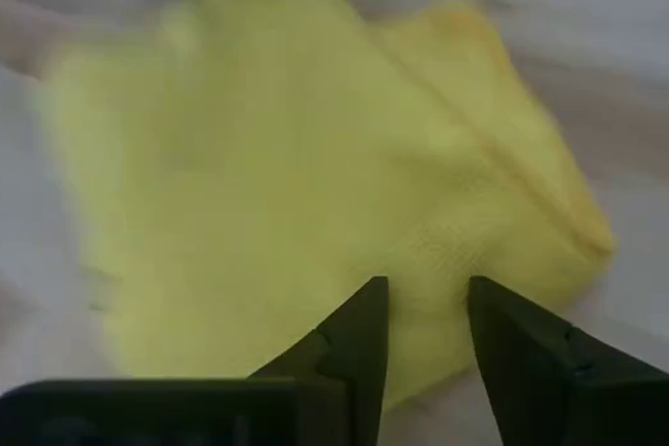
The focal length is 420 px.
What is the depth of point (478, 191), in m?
0.121
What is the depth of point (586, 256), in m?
0.115
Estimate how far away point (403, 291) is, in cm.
11.8
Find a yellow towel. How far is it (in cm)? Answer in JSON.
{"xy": [304, 149], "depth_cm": 14.5}
